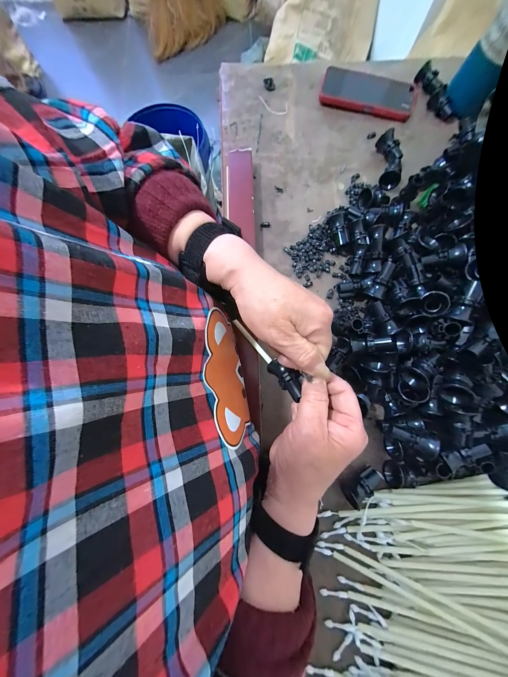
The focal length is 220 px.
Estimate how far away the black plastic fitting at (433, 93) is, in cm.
40.1
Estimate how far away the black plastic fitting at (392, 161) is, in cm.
36.7
